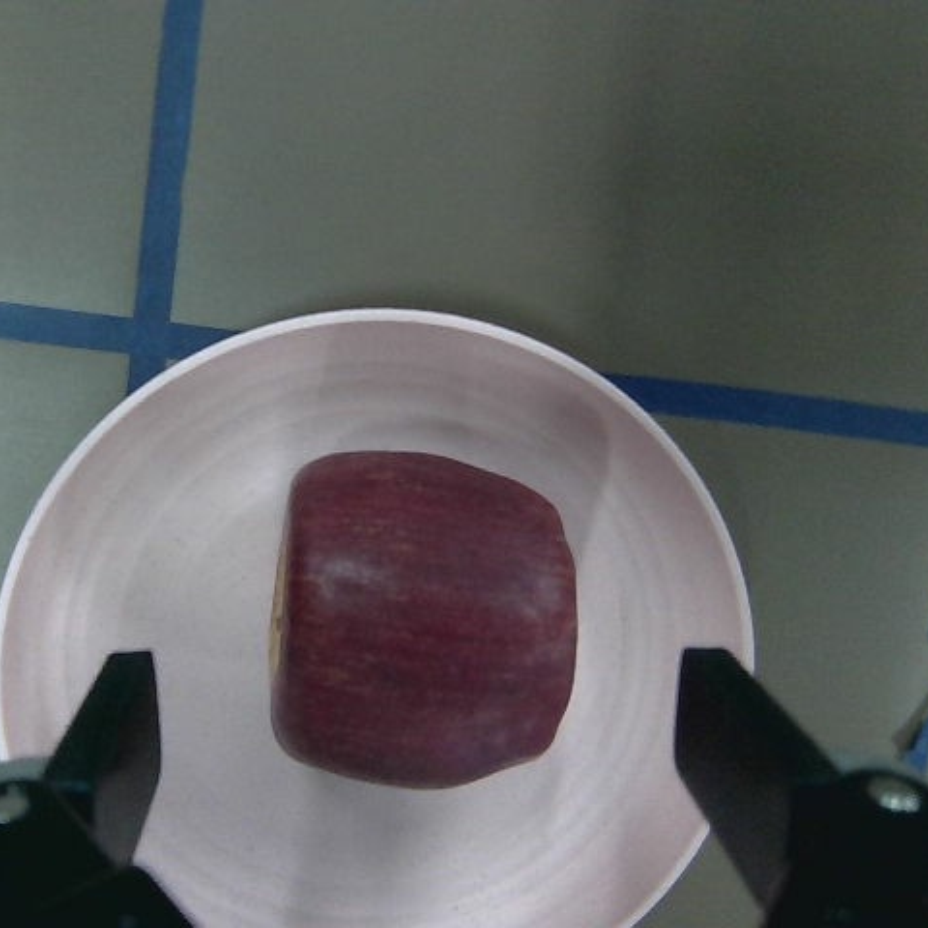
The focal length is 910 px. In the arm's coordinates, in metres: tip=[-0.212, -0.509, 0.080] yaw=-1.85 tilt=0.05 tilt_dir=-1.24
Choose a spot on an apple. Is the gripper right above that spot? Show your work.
Apple: pixel (422, 623)
Spot straight below the gripper: (408, 649)
Gap right in the image ≈ 0.003 m
Gap up in the image ≈ 0.005 m
Image right, in the arm's axes = (cos(yaw), sin(yaw)) = (cos(-1.85), sin(-1.85)) = (-0.276, -0.961)
Image up, in the arm's axes = (-sin(yaw), cos(yaw)) = (0.961, -0.276)
Move = gap right × image right + gap up × image up = 0.003 × (-0.276, -0.961) + 0.005 × (0.961, -0.276) = (0.004, -0.004) m
New position = tip + move = (-0.212, -0.509) + (0.004, -0.004) = (-0.208, -0.513) m
Length of the move = √(0.004² + (-0.004)²) = 0.006 m
Lined up (within 0.02 m)? 0.006 < 0.02, so yes
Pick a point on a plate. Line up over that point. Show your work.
Plate: pixel (147, 550)
Spot straight below the gripper: (408, 649)
Gap right in the image ≈ -0.065 m
Gap up in the image ≈ 0.001 m
Image right, in the arm's axes = (cos(yaw), sin(yaw)) = (cos(-1.85), sin(-1.85)) = (-0.276, -0.961)
Image up, in the arm's axes = (-sin(yaw), cos(yaw)) = (0.961, -0.276)
Move = gap right × image right + gap up × image up = -0.065 × (-0.276, -0.961) + 0.001 × (0.961, -0.276) = (0.019, 0.062) m
New position = tip + move = (-0.212, -0.509) + (0.019, 0.062) = (-0.193, -0.447) m
Length of the move = √(0.019² + 0.062²) = 0.065 m
Lined up already (within 0.02 m)? 0.065 ≥ 0.02, so no
